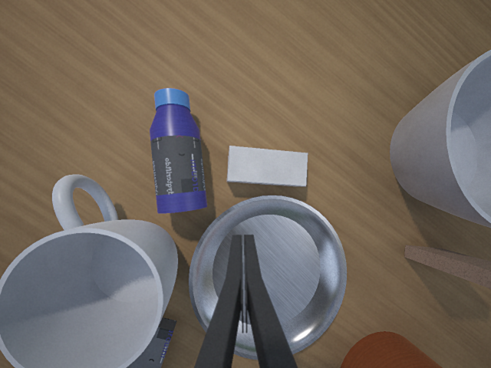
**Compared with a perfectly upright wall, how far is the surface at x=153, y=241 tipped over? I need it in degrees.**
2 degrees

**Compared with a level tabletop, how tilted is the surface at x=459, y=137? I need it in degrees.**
0 degrees

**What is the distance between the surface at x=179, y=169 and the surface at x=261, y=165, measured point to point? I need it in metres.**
0.075 m

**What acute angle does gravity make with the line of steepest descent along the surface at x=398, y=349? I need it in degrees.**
0 degrees

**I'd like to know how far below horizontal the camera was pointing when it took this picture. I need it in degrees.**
83 degrees

